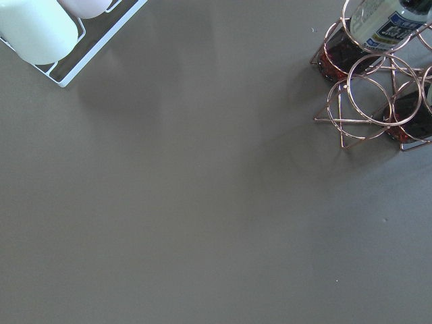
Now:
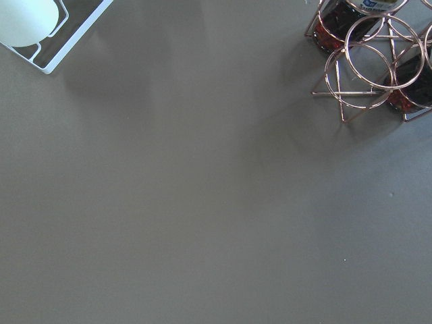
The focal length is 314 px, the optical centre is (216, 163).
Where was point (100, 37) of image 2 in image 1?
[114, 54]
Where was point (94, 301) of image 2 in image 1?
[96, 308]
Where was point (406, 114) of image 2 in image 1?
[403, 144]
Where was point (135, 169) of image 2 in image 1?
[142, 184]
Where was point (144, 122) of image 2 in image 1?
[153, 138]
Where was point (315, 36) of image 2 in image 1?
[320, 64]
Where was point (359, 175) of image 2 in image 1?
[355, 200]
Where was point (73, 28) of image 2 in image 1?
[89, 44]
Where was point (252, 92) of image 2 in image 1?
[257, 115]
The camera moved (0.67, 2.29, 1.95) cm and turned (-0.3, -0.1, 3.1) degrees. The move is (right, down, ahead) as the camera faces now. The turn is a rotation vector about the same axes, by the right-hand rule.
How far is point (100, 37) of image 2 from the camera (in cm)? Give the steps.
Same point in image 1: (114, 54)
Lens distortion: small
Without the rotation = (114, 54) rotated by (0.3, 0.1, -3.1) degrees = (109, 58)
Shift in y = 58 - 37 = 21 px
Pixels from centre = 58 - 163 = -105 px
Depth = (focal length · move down - pixels from centre · move ahead) / shift = (314 · 2.29 - (-105) · 1.95) / 21 = (719.06 - (-204.75)) / 21 = 923.81 / 21 = 44.0 cm
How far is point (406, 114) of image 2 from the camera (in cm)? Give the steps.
Same point in image 1: (403, 144)
Lens distortion: small
Without the rotation = (403, 144) rotated by (0.3, 0.1, -3.1) degrees = (402, 132)
Shift in y = 132 - 114 = 18 px
Pixels from centre = 132 - 163 = -31 px
Depth = (focal length · move down - pixels from centre · move ahead) / shift = (314 · 2.29 - (-31) · 1.95) / 18 = (719.06 - (-60.45)) / 18 = 779.51 / 18 = 43.3 cm
